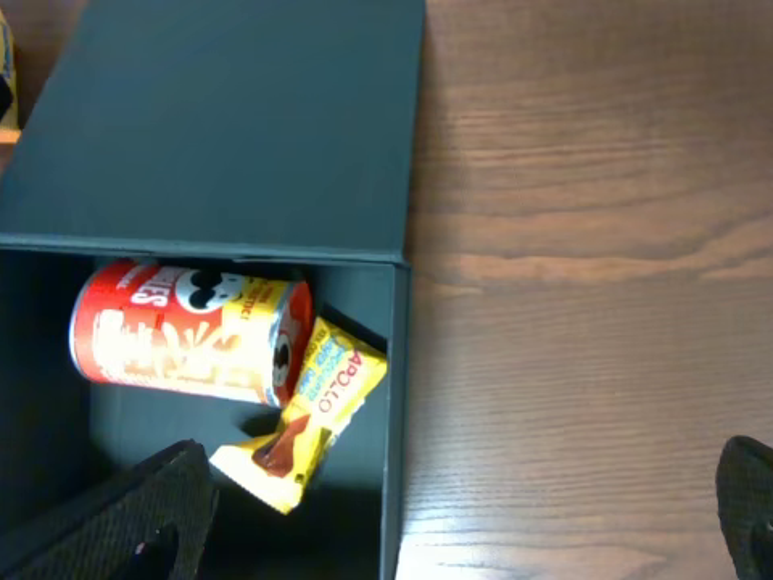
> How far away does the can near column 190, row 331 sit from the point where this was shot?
25.5 cm
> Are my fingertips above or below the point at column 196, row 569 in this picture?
above
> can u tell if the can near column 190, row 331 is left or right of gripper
left
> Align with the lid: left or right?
left
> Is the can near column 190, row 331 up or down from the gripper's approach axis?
down
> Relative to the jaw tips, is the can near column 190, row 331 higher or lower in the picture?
higher
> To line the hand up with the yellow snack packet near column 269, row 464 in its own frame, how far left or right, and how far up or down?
left by 10.7 cm and down by 14.4 cm
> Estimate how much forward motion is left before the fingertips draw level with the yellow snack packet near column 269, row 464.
15.5 cm
